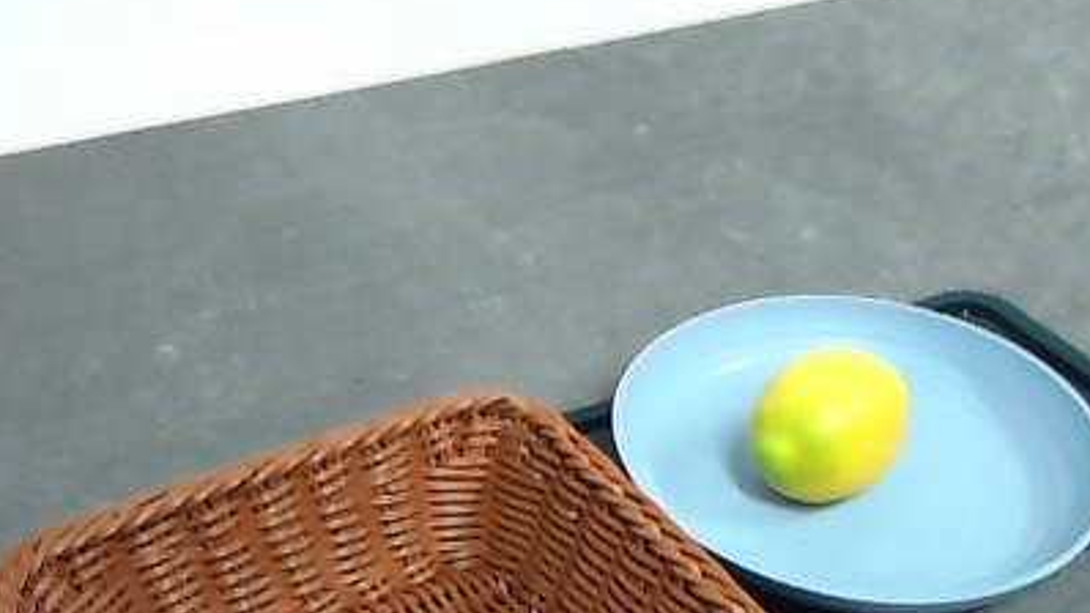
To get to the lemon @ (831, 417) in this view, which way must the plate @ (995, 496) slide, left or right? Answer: Left.
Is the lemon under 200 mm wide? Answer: Yes.
